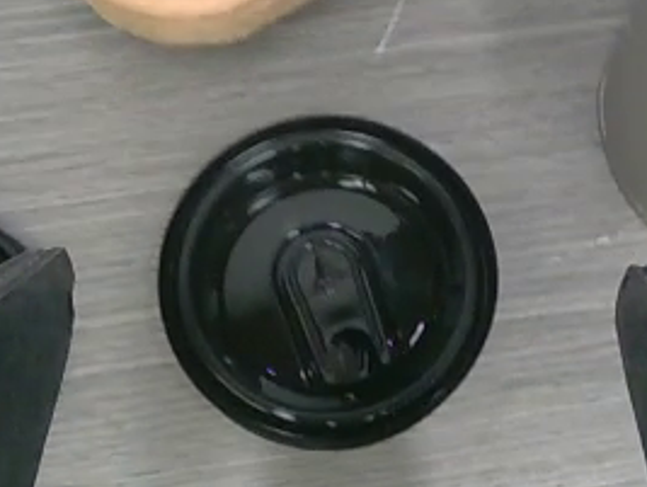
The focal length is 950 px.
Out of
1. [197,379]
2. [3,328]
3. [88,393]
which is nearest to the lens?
[3,328]

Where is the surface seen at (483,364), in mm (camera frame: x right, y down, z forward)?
(47, 35, 282)

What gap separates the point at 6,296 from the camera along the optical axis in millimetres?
128

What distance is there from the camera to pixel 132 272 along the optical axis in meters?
0.288

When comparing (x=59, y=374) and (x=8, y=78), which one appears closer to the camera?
(x=59, y=374)

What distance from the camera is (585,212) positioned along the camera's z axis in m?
0.292

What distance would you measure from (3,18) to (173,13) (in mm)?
90

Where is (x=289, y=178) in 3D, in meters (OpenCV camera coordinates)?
(-0.009, -0.019, 0.266)

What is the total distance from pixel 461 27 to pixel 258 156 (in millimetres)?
89

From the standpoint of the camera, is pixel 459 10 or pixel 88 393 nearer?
pixel 88 393

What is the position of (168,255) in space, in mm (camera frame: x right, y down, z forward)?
(-41, 3, 255)

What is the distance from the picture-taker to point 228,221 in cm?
26.4

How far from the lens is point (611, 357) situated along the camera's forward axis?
0.929 ft

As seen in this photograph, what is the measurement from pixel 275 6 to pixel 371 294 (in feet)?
0.273

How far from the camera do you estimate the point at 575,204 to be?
0.293 m

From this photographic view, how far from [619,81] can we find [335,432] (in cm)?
13.2

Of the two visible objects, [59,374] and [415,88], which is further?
[415,88]

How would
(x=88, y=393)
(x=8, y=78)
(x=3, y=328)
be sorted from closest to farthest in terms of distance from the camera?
(x=3, y=328), (x=88, y=393), (x=8, y=78)

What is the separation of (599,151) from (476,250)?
2.75 inches

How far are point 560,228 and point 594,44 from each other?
64 millimetres

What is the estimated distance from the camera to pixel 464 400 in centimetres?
28.0

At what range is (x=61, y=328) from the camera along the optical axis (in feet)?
0.499

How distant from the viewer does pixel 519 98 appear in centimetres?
30.0
